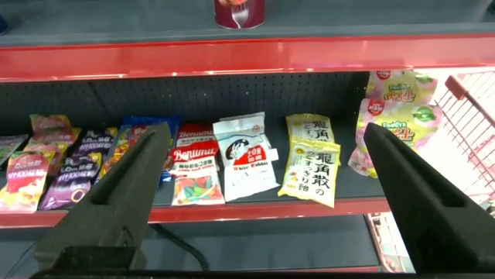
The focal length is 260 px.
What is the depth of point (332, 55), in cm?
31.3
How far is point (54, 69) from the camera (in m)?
0.312
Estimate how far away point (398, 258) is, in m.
0.885
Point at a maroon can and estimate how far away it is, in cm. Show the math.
Location: (240, 14)
Endpoints: (215, 14), (264, 14)
Span in the image = 264 - 215 = 49 px
True span ≈ 6.1 cm
Distance = focal length · true span / span in the image = 260 · 6.1 / 49 = 32.4 cm
